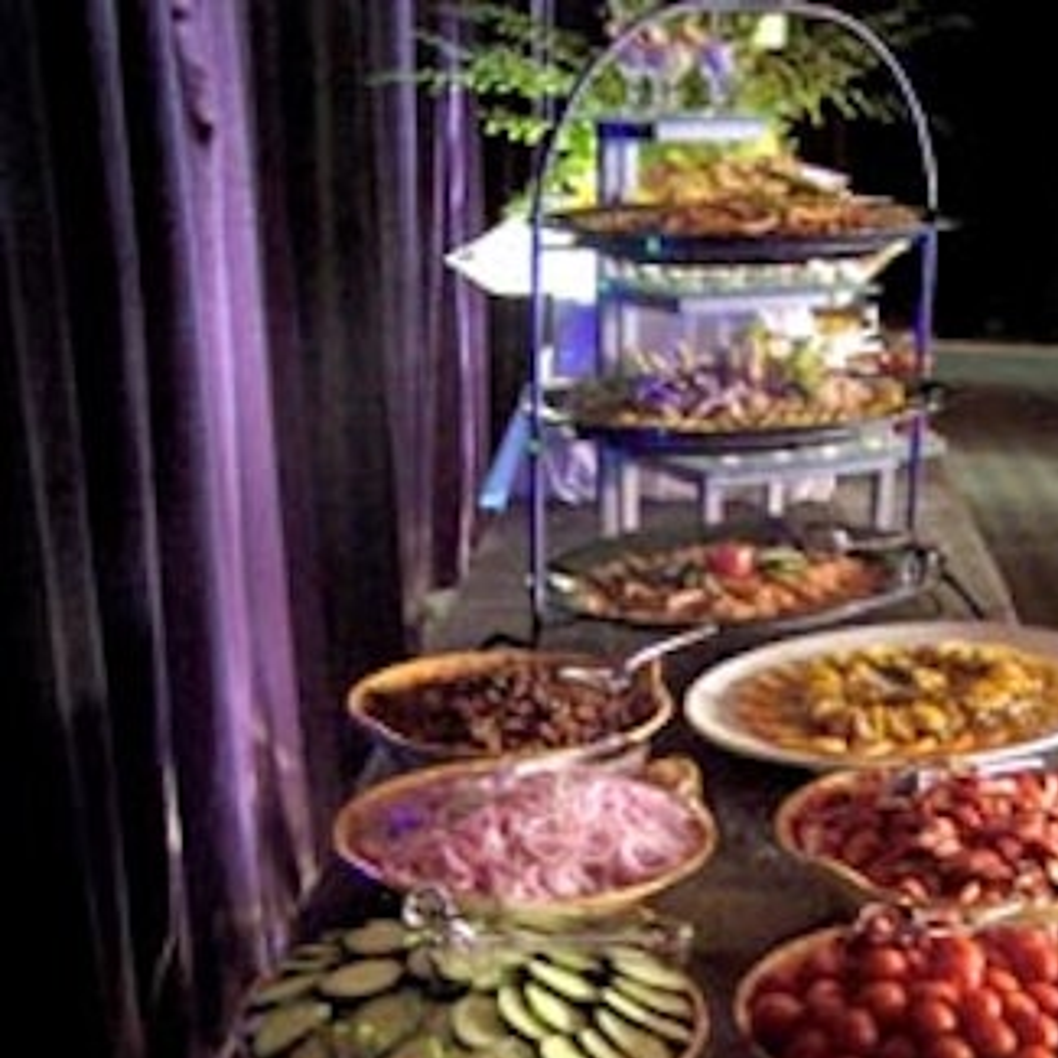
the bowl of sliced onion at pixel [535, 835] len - 0.3 m.
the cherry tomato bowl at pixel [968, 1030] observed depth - 1.9 m.
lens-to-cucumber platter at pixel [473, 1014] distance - 1.9 m.
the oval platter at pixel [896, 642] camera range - 2.8 m.
